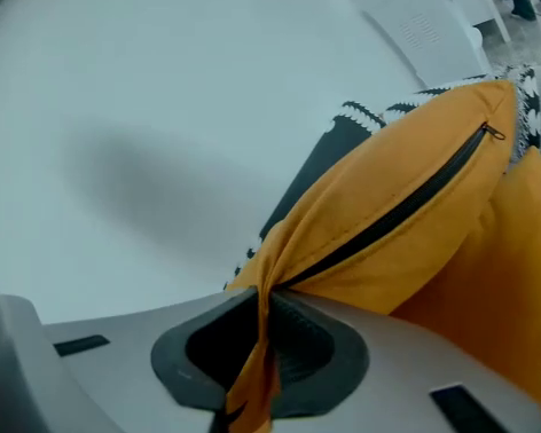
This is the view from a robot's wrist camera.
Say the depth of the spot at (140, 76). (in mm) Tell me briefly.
The depth of the spot at (140, 76) is 316 millimeters.
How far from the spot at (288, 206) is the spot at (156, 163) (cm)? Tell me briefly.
The spot at (156, 163) and the spot at (288, 206) are 37.4 centimeters apart.
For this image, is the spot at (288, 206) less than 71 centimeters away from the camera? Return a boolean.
true
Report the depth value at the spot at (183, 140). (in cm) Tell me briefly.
From where the picture was taken, the spot at (183, 140) is about 39.5 centimeters away.
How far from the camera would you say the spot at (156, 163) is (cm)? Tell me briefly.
In camera coordinates, the spot at (156, 163) has a depth of 39.2 centimeters.
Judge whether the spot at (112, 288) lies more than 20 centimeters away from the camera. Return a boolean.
true
